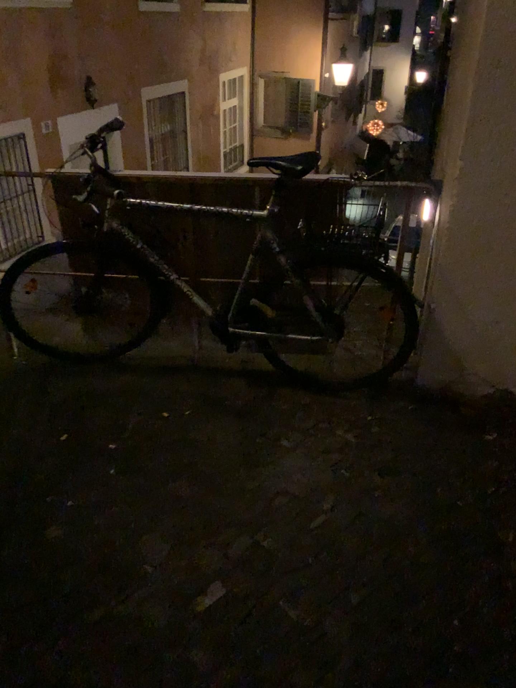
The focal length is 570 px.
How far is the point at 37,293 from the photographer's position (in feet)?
8.32

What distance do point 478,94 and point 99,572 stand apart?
6.51 ft

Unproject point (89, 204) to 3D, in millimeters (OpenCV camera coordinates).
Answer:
(-702, -552, 2365)

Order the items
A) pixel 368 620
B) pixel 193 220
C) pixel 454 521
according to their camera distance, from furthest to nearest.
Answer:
pixel 193 220 → pixel 454 521 → pixel 368 620

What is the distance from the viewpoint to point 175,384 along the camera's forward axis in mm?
2633

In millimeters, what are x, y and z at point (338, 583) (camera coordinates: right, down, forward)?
(243, 732, 1682)

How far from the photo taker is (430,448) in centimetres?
223

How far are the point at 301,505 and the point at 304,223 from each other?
1037mm

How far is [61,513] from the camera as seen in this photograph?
1.93 meters

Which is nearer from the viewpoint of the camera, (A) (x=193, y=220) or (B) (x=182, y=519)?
(B) (x=182, y=519)

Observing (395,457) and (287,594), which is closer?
(287,594)

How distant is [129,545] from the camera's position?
5.93ft

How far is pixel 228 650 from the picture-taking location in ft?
4.98

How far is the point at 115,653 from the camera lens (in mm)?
1509

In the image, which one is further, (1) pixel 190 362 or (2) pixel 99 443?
(1) pixel 190 362

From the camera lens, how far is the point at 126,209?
2.50 metres

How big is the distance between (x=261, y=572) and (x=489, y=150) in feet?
5.17

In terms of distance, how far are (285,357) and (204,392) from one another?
0.48 metres

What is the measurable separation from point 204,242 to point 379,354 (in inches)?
38.5

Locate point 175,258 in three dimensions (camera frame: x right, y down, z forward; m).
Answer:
(-0.37, -0.36, 2.56)

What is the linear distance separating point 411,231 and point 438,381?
1.43 meters

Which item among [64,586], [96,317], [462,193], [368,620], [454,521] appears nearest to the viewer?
[368,620]

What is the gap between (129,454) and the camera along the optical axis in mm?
2197
